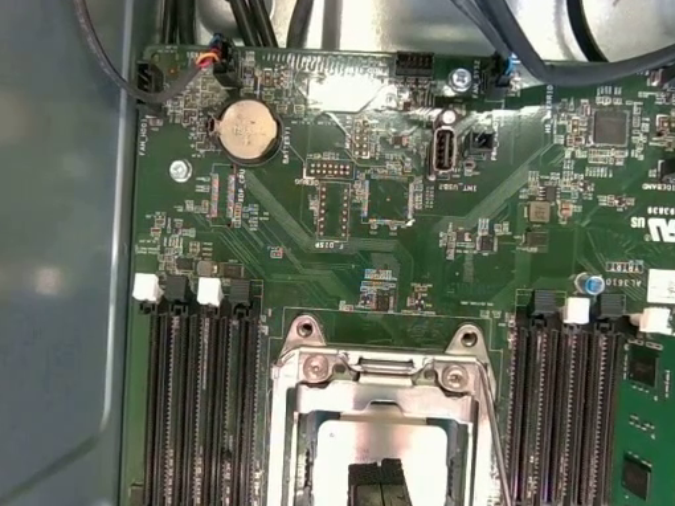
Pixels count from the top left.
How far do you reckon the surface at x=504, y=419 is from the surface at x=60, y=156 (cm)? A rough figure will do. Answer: I get 16 cm.
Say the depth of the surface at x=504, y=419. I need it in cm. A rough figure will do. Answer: 17 cm, roughly.
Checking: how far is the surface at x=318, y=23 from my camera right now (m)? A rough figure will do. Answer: Approximately 0.20 m.
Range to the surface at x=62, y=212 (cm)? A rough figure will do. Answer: The depth is 15 cm.
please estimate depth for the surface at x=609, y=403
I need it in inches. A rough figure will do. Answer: 7 in, roughly.
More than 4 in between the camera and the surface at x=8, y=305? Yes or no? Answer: yes
